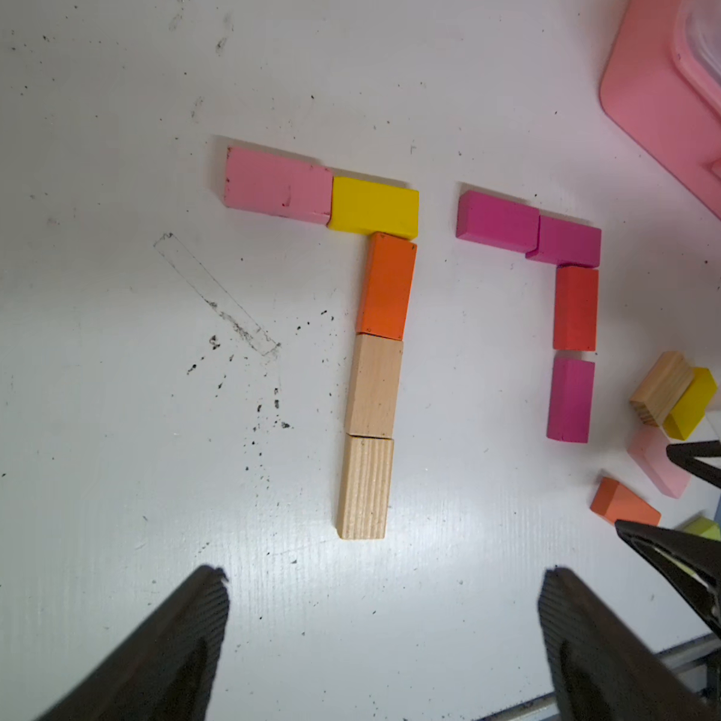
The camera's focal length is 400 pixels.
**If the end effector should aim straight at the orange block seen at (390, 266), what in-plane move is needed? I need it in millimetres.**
right by 3 millimeters, up by 21 millimeters

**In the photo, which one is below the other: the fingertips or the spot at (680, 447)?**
the fingertips

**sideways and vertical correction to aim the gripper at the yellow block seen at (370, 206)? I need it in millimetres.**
left by 10 millimeters, up by 54 millimeters

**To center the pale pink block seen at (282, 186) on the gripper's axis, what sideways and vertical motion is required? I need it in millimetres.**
left by 60 millimeters, up by 66 millimeters

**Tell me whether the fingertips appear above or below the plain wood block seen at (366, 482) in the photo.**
below

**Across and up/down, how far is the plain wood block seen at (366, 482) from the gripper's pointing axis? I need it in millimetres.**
left by 12 millimeters, down by 91 millimeters

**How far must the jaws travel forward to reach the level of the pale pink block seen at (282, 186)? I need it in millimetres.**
about 186 millimeters

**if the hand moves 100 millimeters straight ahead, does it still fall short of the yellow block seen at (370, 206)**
yep

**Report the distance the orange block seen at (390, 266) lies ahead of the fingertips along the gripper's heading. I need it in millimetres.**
about 190 millimeters

